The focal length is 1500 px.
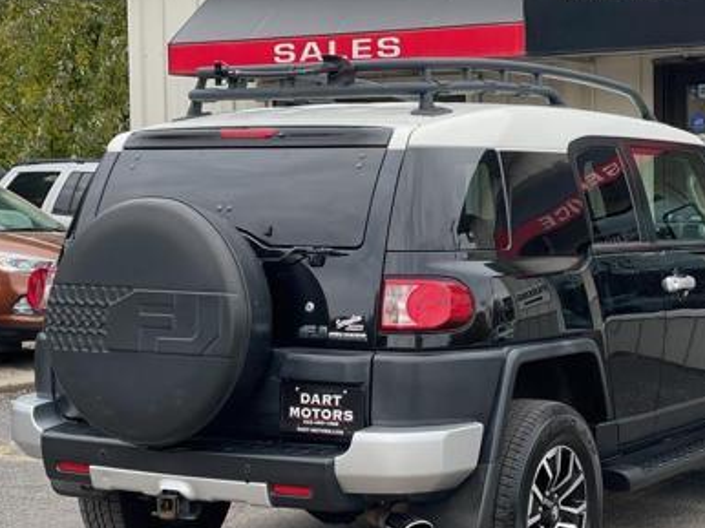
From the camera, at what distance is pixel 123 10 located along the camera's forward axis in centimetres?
2393

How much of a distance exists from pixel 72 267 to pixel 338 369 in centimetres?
111

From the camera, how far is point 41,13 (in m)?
24.4

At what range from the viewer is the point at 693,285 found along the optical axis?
699 cm

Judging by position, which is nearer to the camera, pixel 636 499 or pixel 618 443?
pixel 618 443

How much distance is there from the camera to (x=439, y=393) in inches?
208

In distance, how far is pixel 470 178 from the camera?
5.60 meters

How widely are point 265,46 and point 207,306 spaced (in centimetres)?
661

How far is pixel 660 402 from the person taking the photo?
6716mm

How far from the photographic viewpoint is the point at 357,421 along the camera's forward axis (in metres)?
5.30

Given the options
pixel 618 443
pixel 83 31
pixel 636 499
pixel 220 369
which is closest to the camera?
pixel 220 369

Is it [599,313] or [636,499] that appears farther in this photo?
[636,499]

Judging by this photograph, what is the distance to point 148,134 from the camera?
20.3 feet

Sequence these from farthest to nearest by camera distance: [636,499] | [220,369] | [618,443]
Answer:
1. [636,499]
2. [618,443]
3. [220,369]

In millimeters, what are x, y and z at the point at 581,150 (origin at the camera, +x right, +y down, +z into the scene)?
(976, -483, 6364)

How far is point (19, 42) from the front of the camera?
2463 cm

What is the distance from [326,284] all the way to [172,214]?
1.98 feet

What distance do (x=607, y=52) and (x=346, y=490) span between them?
5518mm

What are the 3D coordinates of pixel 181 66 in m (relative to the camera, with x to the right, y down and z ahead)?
(-1.37, -1.58, 12.14)

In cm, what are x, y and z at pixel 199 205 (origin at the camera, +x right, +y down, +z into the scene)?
(-59, -22, 581)

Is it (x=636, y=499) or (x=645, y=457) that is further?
(x=636, y=499)

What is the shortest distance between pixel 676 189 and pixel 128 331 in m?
3.07

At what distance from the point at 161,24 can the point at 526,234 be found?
26.4 feet
